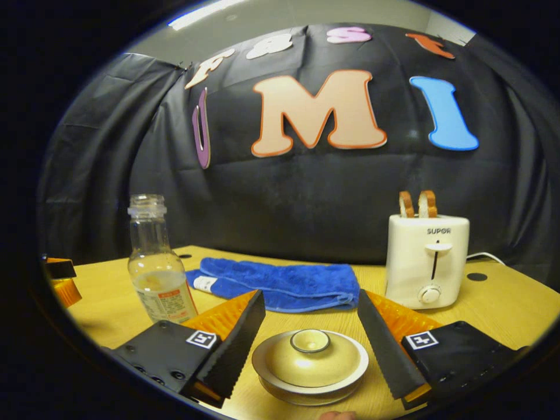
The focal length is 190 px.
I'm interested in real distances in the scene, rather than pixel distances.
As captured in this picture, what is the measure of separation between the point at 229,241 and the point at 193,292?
344 mm

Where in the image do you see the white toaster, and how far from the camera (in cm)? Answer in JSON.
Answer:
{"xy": [427, 263], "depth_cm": 18.9}

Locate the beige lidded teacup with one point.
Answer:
(309, 364)

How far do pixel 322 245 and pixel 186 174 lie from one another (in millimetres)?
646

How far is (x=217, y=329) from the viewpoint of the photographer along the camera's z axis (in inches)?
3.17

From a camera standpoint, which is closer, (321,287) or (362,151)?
(321,287)

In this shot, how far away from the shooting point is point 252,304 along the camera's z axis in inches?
4.65

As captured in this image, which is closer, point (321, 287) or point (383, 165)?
point (321, 287)

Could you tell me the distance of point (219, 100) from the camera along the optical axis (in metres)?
0.622

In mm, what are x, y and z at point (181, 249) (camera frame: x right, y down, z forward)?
(-451, 193, 734)

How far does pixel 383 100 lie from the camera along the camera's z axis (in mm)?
382

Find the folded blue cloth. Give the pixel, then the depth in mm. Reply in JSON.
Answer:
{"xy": [286, 283], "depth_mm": 344}

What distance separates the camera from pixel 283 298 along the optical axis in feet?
0.966

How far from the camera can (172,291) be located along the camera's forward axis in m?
0.141

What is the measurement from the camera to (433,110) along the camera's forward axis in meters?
0.318

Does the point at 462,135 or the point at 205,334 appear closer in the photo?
the point at 205,334

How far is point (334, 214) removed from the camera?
1.604 feet

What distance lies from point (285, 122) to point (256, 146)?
120 millimetres

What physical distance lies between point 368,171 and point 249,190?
36.6 centimetres

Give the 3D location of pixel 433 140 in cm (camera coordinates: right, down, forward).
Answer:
(39.0, -21.8, 33.5)
